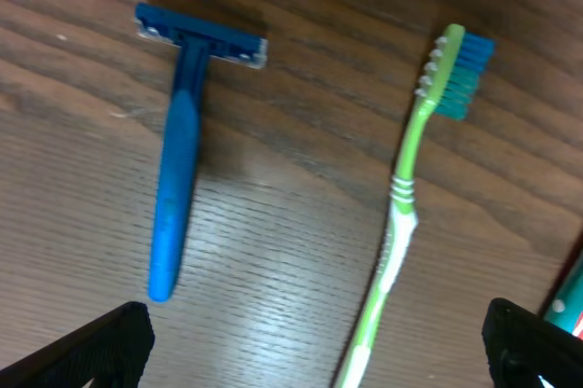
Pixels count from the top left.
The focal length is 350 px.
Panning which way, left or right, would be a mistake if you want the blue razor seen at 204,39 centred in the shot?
right
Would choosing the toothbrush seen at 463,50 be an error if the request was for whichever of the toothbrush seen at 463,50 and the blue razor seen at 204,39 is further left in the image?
yes
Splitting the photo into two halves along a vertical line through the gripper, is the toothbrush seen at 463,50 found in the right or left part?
right
